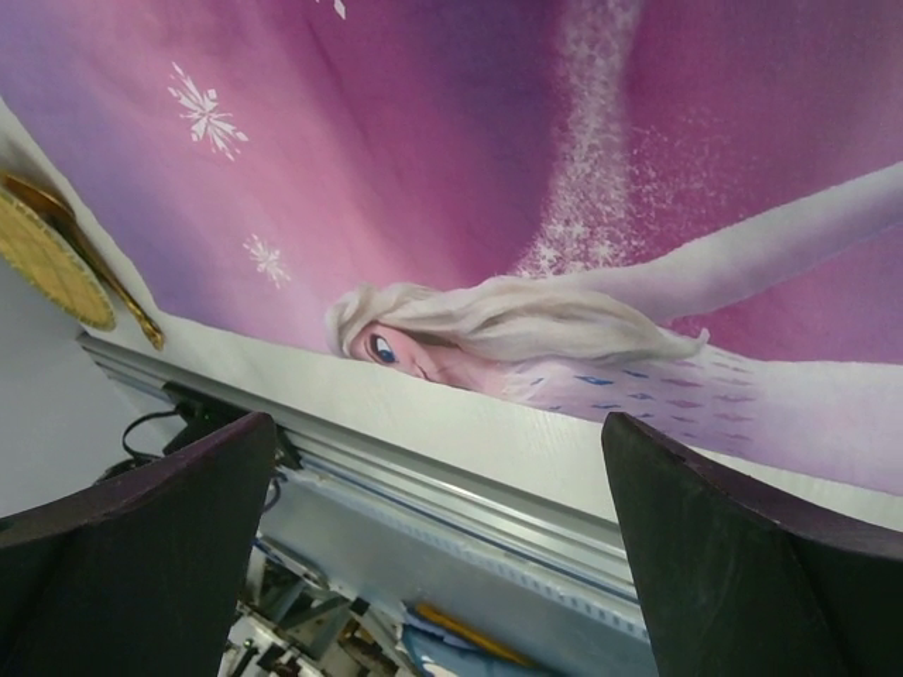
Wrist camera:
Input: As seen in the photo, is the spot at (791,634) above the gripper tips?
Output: no
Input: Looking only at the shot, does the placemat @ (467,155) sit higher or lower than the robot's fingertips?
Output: higher
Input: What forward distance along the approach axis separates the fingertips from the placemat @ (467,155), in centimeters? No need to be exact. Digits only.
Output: 9
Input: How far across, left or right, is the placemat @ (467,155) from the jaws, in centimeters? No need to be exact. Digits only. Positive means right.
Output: +1
